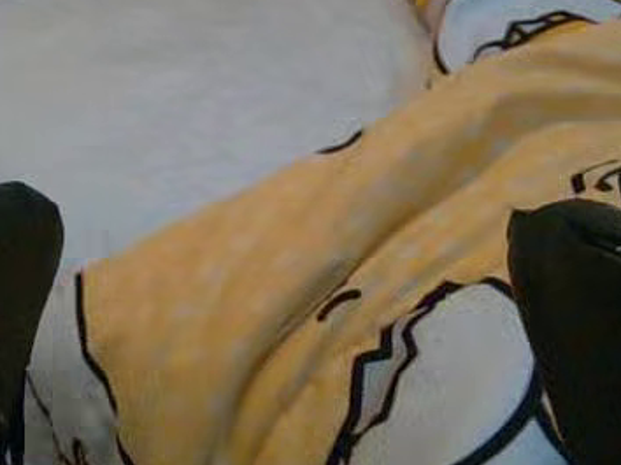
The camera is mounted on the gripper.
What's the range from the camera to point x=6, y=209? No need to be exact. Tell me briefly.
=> Point x=6, y=209 sits about 3 in away.
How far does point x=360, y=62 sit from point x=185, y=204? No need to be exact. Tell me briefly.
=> I'd say 9 in.
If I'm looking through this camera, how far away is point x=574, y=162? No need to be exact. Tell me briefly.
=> 14 in or so.
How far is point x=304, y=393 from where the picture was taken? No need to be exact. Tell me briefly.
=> That's 13 in.
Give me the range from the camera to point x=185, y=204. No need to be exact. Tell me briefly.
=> Looks like 19 in.
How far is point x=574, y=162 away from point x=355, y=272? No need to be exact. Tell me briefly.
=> Straight line: 5 in.
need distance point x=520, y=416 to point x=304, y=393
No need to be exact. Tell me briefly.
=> It comes to 4 in.
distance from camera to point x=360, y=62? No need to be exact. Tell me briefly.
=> 25 in, roughly.
